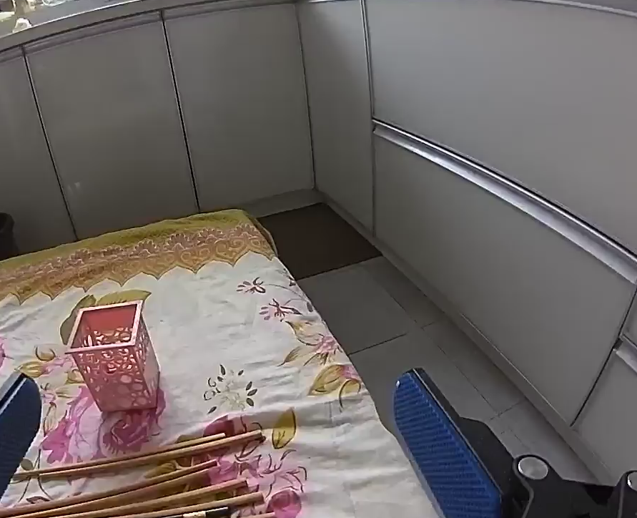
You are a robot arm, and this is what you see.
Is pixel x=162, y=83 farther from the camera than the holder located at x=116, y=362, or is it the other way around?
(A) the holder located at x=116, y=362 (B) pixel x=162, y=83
B
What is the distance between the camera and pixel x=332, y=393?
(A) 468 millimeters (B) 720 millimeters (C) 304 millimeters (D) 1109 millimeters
A
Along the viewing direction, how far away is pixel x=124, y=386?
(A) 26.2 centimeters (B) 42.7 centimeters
B
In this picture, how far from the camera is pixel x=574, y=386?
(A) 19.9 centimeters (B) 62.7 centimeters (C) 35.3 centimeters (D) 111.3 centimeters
B
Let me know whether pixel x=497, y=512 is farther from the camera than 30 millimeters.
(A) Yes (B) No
A
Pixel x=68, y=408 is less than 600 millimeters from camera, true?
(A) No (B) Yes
B
